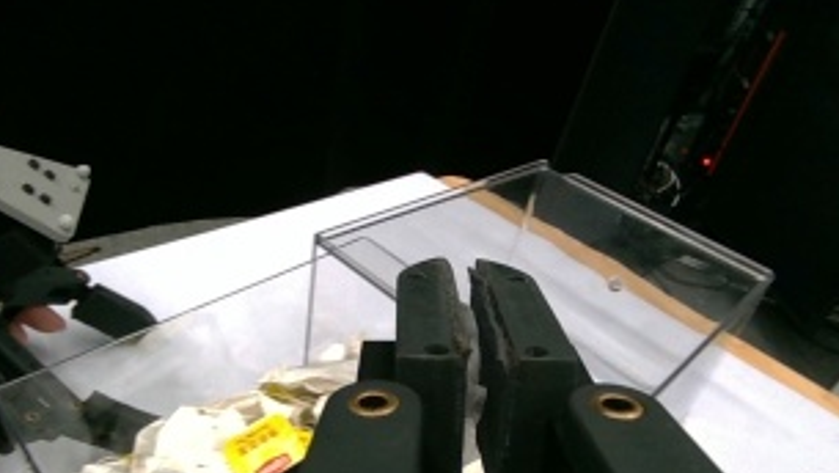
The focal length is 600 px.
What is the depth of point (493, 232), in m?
0.38
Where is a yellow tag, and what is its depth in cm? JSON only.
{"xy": [265, 449], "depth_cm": 23.5}
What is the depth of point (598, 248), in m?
0.37
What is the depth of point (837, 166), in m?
1.39
